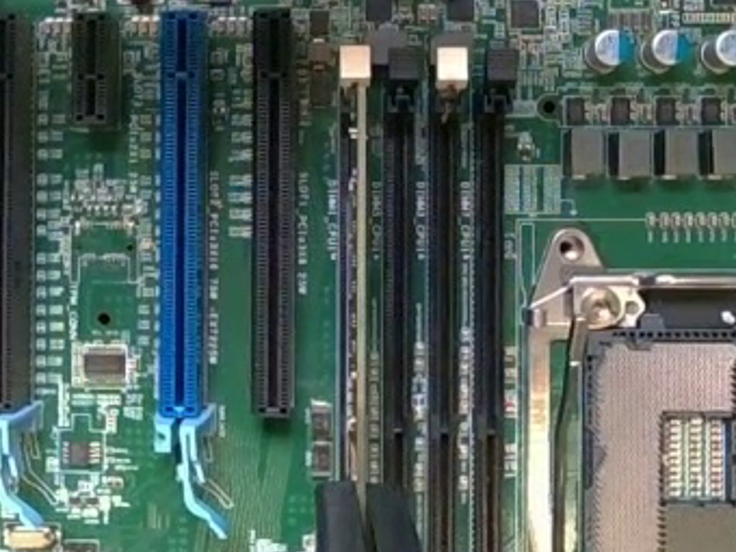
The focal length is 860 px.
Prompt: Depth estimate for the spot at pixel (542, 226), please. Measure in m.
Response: Close to 0.199 m.

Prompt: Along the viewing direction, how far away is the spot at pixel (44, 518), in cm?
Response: I'd say 19.8 cm.

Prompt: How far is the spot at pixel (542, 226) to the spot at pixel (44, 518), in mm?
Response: ~134 mm

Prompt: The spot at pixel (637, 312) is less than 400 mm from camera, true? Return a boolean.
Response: True

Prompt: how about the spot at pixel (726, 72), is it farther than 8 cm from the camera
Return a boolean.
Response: True

